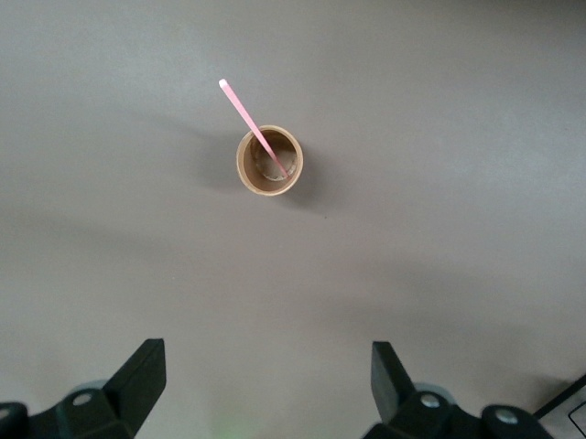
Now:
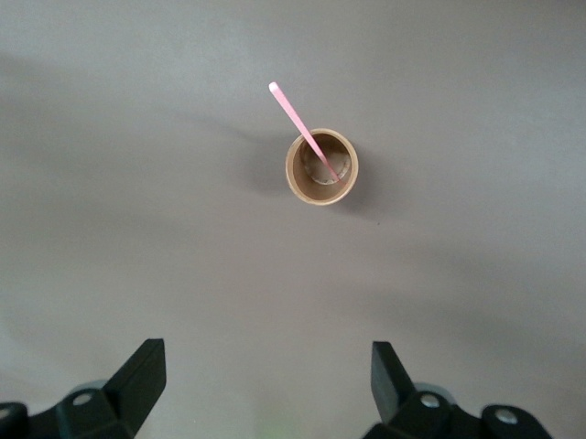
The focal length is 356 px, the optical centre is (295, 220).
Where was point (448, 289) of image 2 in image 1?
[388, 276]
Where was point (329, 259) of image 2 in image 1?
[280, 251]
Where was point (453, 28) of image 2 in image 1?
[387, 41]
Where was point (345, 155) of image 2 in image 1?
[293, 152]
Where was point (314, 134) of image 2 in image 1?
[263, 131]
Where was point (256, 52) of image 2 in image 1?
[209, 55]
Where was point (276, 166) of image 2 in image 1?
[229, 163]
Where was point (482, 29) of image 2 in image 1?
[410, 43]
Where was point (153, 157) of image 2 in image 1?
[107, 154]
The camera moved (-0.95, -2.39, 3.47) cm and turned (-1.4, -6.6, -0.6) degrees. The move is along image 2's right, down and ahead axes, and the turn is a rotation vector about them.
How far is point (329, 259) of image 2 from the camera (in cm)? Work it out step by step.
Match in image 1: (280, 251)
Lens distortion: small
With the camera's turn undone = (280, 251) rotated by (1.4, 6.6, 0.6) degrees = (321, 242)
Shift in y = 242 − 259 = -17 px
Pixels from centre = 242 − 220 = 22 px
Depth = (focal length × move down − pixels from centre × move ahead) ÷ shift = (356 × (-2.39) − 22 × 3.47) ÷ (-17) = (-850.84 − 76.34) ÷ (-17) = -927.18 ÷ (-17) = 54.5 cm
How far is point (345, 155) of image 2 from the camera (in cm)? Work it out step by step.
Match in image 1: (293, 152)
Lens distortion: small
With the camera's turn undone = (293, 152) rotated by (1.4, 6.6, 0.6) degrees = (335, 143)
Shift in y = 143 − 155 = -12 px
Pixels from centre = 143 − 220 = -77 px
Depth = (focal length × move down − pixels from centre × move ahead) ÷ shift = (356 × (-2.39) − (-77) × 3.47) ÷ (-12) = (-850.84 − (-267.19)) ÷ (-12) = -583.65 ÷ (-12) = 48.6 cm
